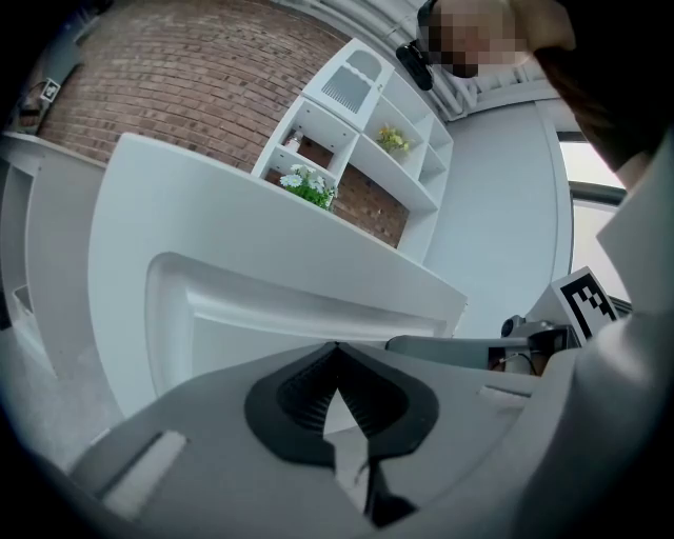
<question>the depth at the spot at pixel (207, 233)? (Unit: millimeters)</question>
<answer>73 millimetres</answer>
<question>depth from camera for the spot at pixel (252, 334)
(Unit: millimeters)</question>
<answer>95 millimetres</answer>
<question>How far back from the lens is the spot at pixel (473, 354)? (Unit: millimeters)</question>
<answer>75 millimetres</answer>
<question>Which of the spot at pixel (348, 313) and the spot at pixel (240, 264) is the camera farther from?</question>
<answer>the spot at pixel (348, 313)</answer>
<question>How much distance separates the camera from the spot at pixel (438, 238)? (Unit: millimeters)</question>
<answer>1205 millimetres</answer>
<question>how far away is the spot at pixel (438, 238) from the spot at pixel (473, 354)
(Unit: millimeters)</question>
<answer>1404 millimetres</answer>
